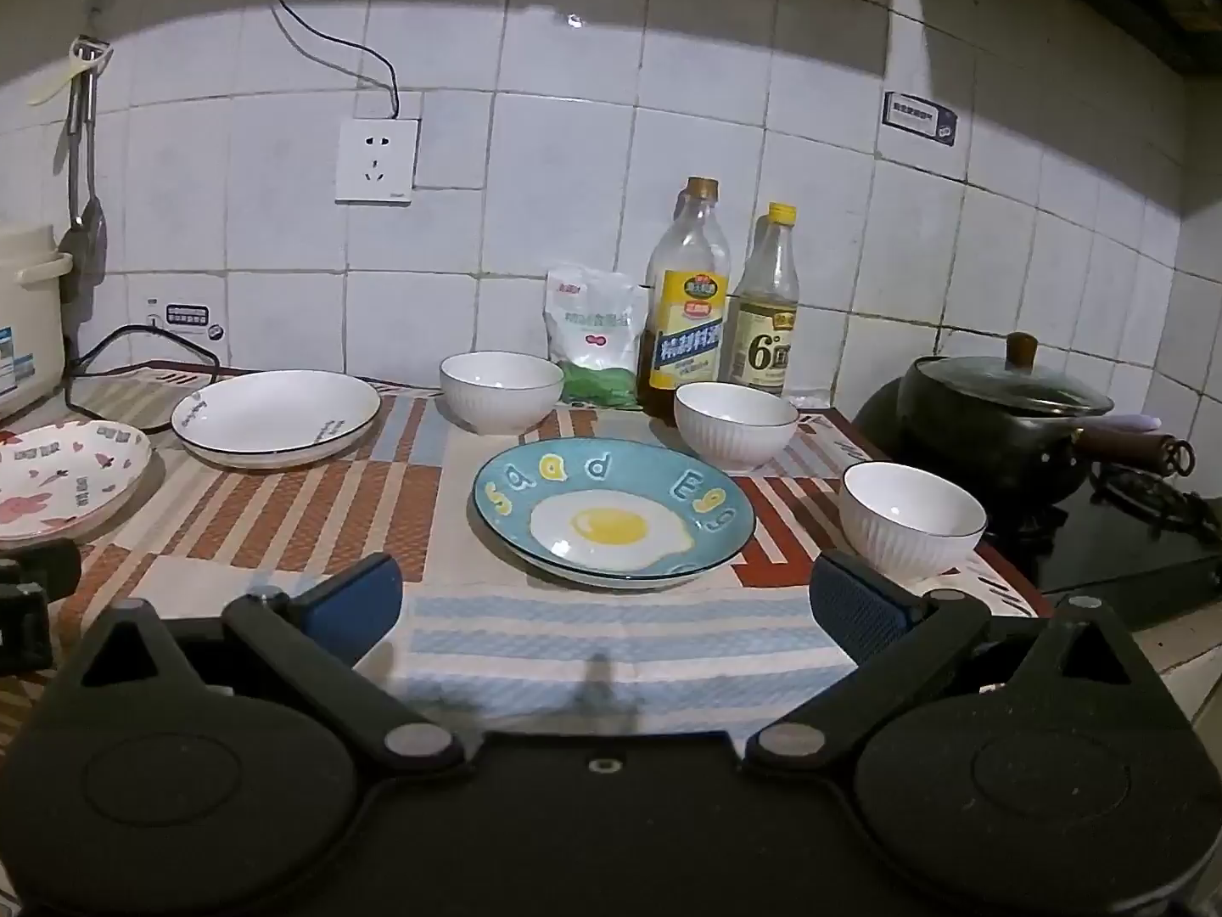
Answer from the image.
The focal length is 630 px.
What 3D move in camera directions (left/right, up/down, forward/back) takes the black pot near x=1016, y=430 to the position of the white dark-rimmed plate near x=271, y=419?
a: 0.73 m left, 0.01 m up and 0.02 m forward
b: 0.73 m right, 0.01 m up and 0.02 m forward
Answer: a
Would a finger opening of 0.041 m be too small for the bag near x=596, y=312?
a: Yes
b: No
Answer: a
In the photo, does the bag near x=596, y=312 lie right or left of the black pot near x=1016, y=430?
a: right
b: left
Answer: b
